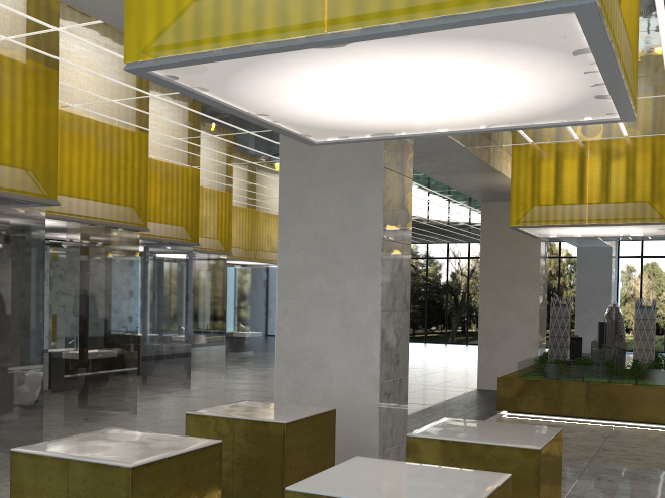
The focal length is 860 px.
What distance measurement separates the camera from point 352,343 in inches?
489

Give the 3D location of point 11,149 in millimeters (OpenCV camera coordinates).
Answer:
(-4508, -1428, 11757)

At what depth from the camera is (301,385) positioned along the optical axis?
12653 mm

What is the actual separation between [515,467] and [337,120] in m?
3.70

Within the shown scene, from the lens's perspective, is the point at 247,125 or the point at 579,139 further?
the point at 579,139

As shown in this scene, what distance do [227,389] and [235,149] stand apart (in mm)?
6797

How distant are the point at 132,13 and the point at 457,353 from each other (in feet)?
124

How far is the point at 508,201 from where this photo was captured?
25578mm

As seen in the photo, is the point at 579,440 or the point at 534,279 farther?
the point at 534,279

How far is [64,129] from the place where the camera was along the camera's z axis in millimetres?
15258

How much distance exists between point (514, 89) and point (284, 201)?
6294 millimetres

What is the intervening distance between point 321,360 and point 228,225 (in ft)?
51.7

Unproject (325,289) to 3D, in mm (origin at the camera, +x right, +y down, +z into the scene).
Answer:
(-121, 594, 12610)

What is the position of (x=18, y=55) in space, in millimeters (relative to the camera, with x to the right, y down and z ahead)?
(-4441, -2771, 11951)

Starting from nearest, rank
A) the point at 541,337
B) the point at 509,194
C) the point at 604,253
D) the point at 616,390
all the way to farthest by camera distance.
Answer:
1. the point at 616,390
2. the point at 509,194
3. the point at 541,337
4. the point at 604,253

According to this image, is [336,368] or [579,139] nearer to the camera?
[336,368]

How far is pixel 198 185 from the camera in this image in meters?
22.9

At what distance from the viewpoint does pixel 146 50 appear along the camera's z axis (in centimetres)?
604

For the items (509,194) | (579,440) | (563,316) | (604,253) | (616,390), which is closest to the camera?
(579,440)

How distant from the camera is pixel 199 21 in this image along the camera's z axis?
232 inches

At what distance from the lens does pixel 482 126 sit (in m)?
8.46

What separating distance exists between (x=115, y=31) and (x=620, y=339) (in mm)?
14739

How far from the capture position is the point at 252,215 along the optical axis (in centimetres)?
3299
